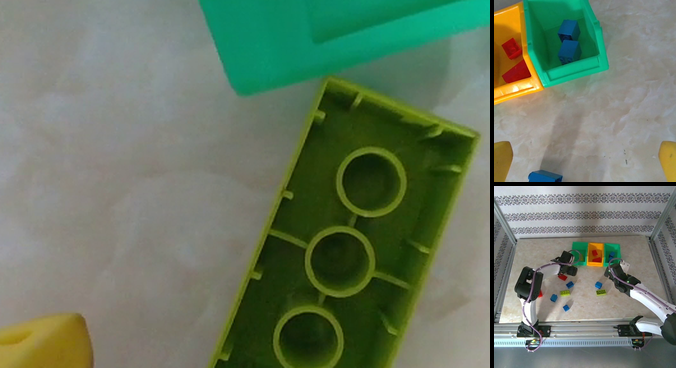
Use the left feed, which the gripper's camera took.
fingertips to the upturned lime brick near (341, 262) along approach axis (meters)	0.015
